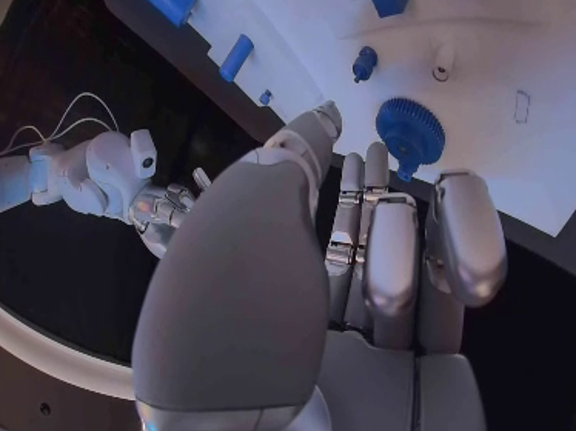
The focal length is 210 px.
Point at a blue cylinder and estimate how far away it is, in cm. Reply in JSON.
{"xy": [244, 45], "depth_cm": 16.6}
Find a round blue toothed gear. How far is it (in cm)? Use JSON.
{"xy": [410, 130], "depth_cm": 14.1}
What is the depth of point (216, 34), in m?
0.216
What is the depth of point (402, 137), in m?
0.146
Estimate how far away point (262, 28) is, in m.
0.152
